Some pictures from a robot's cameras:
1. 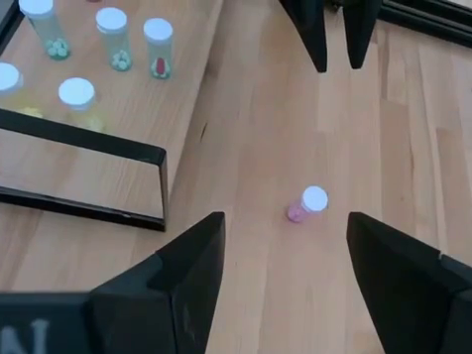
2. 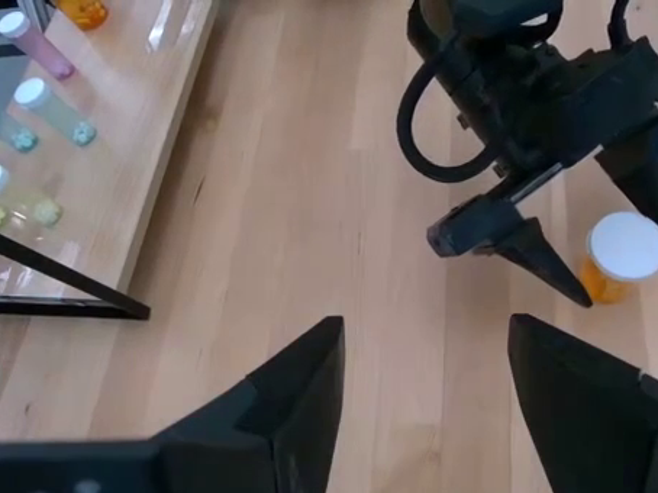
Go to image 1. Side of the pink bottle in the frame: right.
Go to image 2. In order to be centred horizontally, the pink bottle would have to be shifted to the right.
